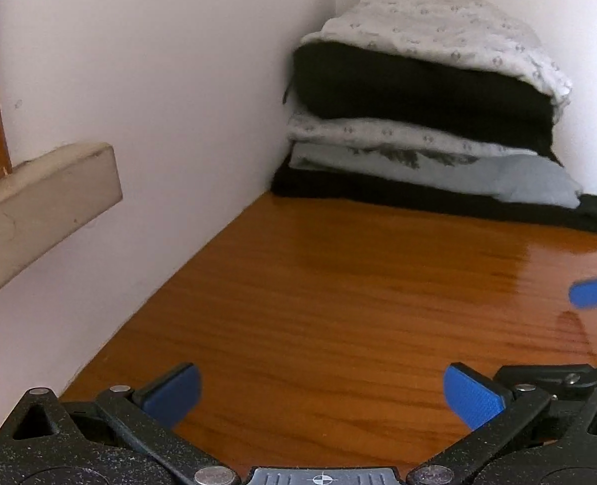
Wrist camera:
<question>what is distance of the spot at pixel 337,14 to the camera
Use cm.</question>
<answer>about 54.0 cm</answer>
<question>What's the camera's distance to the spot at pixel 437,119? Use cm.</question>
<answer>about 38.1 cm</answer>
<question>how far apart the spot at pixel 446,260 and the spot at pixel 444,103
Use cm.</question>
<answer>about 18.6 cm</answer>
